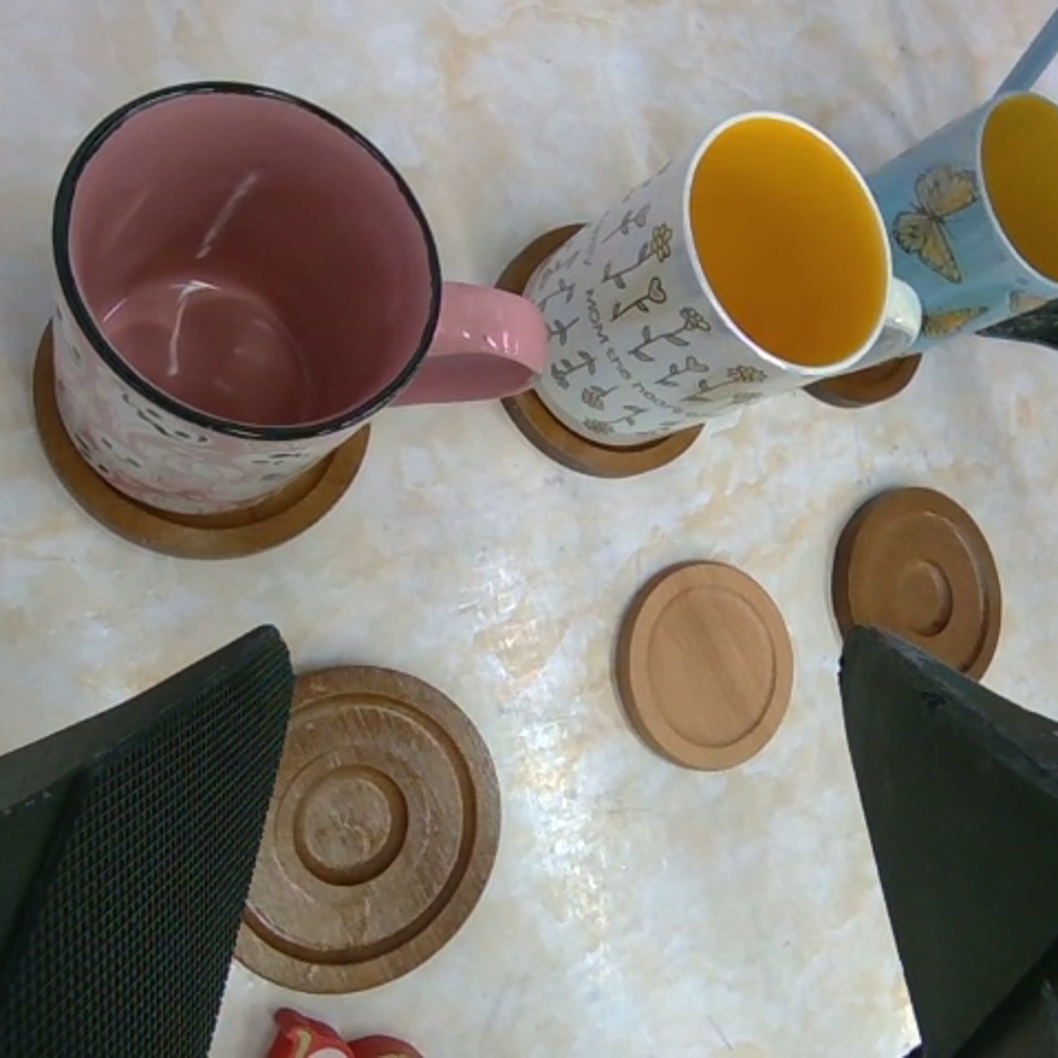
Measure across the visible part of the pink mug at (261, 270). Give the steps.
Real span ≈ 8.8 cm
Edges: (184, 84), (334, 447)
Apparent span = sqrt((334 - 184)^2 + (447 - 84)^2) = 393 px
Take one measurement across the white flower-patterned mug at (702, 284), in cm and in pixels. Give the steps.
Real span ≈ 7.8 cm
Edges: (658, 173), (750, 402)
Apparent span = sqrt((750 - 658)^2 + (402 - 173)^2) = 247 px
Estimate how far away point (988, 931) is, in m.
0.10
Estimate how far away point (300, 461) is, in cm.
25.2
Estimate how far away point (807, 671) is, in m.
0.45
